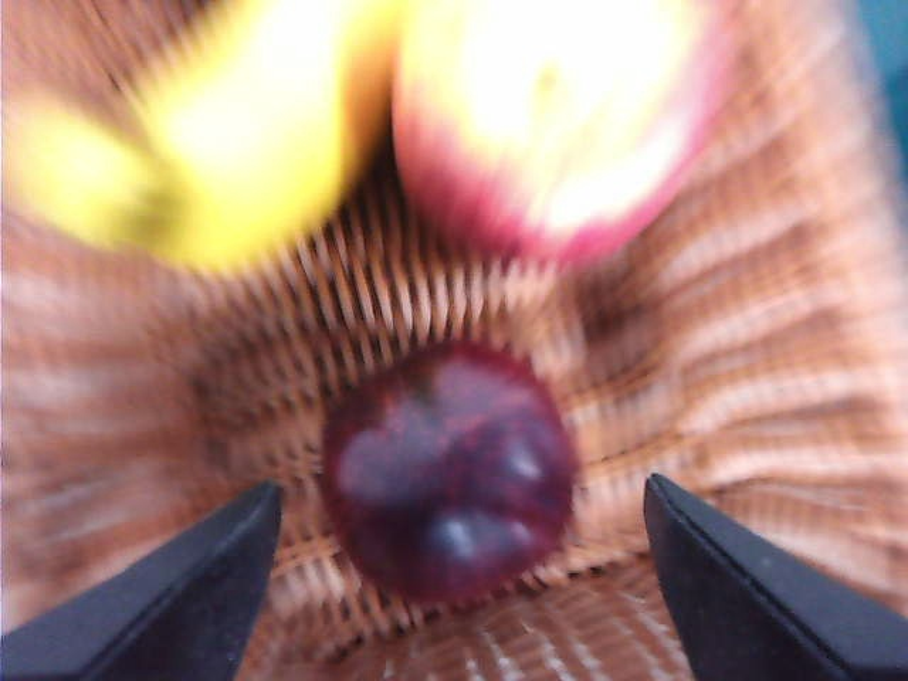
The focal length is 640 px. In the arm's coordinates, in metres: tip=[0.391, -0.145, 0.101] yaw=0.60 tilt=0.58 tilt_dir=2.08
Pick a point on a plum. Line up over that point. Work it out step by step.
Plum: at (449, 474)
Where the gripper would land: (467, 495)
Offset right in the picture ≈ -0.003 m
Offset up in the picture ≈ 0.004 m
Picture right, in the arm's axes = (cos(yaw), sin(yaw)) = (cos(0.60), sin(0.60)) = (0.825, 0.565)
Picture up, in the arm's axes = (-sin(yaw), cos(yaw)) = (-0.565, 0.825)
Move = offset right × picture right + offset up × picture up = -0.003 × (0.825, 0.565) + 0.004 × (-0.565, 0.825) = (-0.005, 0.002) m
New position = tip + move = (0.391, -0.145) + (-0.005, 0.002) = (0.386, -0.143) m
Distance to move = √((-0.005)² + 0.002²) = 0.005 m
Already lined up (within 0.02 m)? 0.005 < 0.02, so yes
